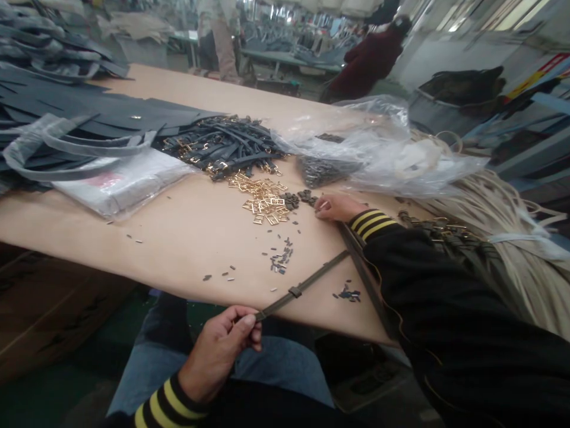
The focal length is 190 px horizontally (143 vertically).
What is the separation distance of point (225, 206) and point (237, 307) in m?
0.240

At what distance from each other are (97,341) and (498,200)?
4.472 feet

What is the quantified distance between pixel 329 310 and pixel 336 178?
0.397 m

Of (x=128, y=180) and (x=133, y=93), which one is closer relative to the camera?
(x=128, y=180)

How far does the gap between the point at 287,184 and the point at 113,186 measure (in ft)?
1.167

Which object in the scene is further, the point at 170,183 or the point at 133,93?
the point at 133,93

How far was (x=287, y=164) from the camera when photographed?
540 mm

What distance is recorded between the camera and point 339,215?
0.347 metres

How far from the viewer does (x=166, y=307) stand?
1.667 ft

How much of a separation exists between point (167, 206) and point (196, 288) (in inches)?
8.37

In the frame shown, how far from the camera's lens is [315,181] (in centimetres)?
48.2

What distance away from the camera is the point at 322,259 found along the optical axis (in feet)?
1.138

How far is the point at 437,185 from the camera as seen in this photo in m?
0.430

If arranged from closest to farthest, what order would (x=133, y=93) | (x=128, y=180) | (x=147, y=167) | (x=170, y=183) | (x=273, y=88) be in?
(x=128, y=180)
(x=147, y=167)
(x=170, y=183)
(x=133, y=93)
(x=273, y=88)

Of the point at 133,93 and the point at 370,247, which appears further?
the point at 133,93

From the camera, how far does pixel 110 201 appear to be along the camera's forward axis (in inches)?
11.18

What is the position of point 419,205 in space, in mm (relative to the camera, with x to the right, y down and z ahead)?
(339, -30, 533)

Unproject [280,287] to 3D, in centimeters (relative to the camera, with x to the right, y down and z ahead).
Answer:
(-0.8, 15.1, 29.0)

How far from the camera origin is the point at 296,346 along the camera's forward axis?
30.2 centimetres

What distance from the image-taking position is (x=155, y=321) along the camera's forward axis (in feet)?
1.489

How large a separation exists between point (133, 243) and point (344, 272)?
361 millimetres

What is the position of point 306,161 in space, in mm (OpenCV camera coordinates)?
(49, -171, 482)

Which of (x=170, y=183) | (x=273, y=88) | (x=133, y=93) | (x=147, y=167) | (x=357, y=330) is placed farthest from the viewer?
(x=273, y=88)
